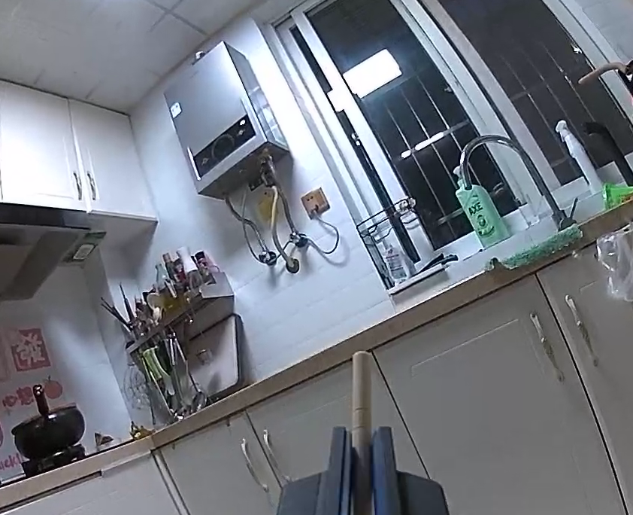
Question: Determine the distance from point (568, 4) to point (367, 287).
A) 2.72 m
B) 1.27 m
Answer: B) 1.27 m

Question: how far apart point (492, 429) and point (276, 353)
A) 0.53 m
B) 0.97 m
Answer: B) 0.97 m

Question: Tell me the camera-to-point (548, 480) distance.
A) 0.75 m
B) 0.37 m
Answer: A) 0.75 m

